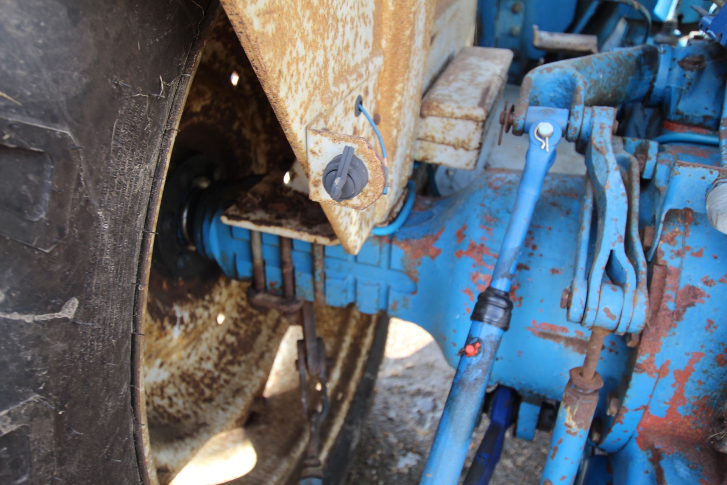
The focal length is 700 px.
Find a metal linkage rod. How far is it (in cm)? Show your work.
Pixel: (257, 261)
Opposite edges: (254, 230), (260, 291)
Size in pixels = √((260 − 254)² + (291 − 230)²) = 61 px
True size ≈ 8.9 cm
Depth = focal length × true size / size in pixels = 700 × 8.9 / 61 = 102.1 cm
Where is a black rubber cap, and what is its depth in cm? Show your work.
Pixel: (493, 308)
Opposite edges: (478, 295), (509, 321)
Size in pixels = √((509 − 478)² + (321 − 295)²) = 40 px
True size ≈ 4.4 cm
Depth = focal length × true size / size in pixels = 700 × 4.4 / 40 = 77.0 cm
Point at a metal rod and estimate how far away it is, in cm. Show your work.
Pixel: (523, 206)
Opposite edges: (497, 288), (549, 123)
Size in pixels = √((549 − 497)² + (288 − 123)²) = 173 px
True size ≈ 19.9 cm
Depth = focal length × true size / size in pixels = 700 × 19.9 / 173 = 80.5 cm
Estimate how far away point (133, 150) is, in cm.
58.0
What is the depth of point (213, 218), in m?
1.02
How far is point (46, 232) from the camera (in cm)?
53.8
